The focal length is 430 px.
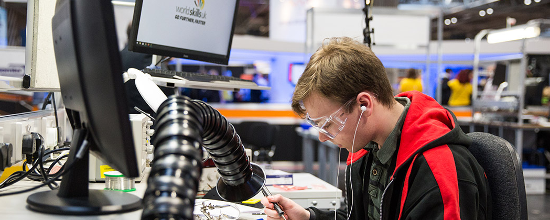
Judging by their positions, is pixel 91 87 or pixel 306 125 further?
pixel 306 125

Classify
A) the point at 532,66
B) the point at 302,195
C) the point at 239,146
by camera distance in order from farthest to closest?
the point at 532,66
the point at 302,195
the point at 239,146

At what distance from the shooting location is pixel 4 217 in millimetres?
822

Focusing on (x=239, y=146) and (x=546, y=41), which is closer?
(x=239, y=146)

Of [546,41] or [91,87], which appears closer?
[91,87]

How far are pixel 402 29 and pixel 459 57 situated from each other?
22.5 feet

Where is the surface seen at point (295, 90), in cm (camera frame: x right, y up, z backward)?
(6, 6, -128)

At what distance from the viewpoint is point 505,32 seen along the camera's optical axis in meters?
6.65

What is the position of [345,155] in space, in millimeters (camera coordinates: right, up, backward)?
(802, -523, -4902)

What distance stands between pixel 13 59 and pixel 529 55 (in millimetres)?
8397

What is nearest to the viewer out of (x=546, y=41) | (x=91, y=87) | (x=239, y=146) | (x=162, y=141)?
(x=162, y=141)

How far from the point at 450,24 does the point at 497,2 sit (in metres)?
2.25

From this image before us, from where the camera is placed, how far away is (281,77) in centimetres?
813

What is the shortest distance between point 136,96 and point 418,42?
3889mm

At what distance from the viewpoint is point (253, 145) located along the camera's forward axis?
5768 mm

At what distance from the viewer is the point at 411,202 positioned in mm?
1060

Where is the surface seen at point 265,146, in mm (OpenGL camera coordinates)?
(-133, -486, -5725)

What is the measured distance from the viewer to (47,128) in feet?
5.17

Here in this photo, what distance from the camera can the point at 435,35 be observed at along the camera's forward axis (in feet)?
52.6

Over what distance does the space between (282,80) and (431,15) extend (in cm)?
349

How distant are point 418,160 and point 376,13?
4162mm

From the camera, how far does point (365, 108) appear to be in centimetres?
117

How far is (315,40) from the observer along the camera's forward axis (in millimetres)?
4948
